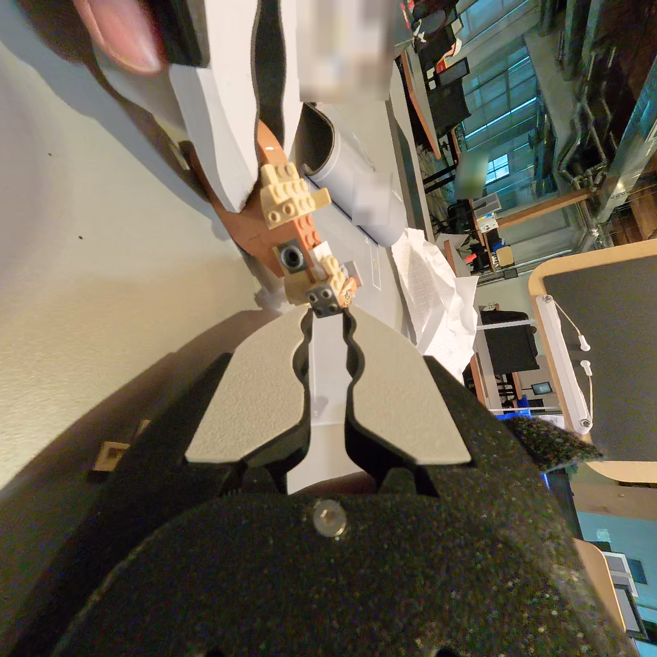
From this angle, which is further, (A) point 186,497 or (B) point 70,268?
(B) point 70,268

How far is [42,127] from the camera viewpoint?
93 millimetres

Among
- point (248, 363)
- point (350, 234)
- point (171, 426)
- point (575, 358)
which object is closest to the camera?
point (171, 426)

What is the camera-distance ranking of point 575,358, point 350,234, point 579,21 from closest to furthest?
1. point 350,234
2. point 575,358
3. point 579,21

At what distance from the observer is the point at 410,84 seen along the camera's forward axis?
1898mm

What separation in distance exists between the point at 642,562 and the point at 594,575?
6566 mm

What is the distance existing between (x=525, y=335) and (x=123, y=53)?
283.5 centimetres

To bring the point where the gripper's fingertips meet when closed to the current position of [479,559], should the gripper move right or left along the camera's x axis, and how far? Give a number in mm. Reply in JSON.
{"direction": "right", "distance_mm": 25}

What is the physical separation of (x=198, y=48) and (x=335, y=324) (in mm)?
156

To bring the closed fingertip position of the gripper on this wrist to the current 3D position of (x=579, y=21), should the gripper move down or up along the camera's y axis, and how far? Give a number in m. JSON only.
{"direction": "up", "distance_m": 4.864}

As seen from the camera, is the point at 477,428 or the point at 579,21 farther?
the point at 579,21

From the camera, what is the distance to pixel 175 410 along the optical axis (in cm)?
7.4

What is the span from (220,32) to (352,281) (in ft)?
0.34

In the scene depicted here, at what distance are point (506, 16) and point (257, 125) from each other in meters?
7.96

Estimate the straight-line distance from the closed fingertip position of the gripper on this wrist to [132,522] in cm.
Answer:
10.9

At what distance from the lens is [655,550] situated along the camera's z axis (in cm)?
470.0

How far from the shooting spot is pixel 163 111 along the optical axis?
0.11 metres

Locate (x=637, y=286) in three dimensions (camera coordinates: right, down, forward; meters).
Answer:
(0.468, -0.063, 0.417)

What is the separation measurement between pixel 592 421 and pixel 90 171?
22.89 inches

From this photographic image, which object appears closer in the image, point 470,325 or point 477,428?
point 477,428

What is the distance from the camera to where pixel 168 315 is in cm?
11.3

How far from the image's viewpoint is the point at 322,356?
0.19m

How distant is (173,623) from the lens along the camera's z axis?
1.52 inches

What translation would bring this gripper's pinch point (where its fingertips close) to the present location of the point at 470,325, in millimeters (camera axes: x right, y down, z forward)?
(190, 6, 225)

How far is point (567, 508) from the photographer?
1.81 m

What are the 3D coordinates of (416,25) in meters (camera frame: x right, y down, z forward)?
(0.779, -2.680, 2.436)

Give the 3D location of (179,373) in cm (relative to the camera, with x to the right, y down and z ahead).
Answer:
(-6.0, 1.8, 11.2)
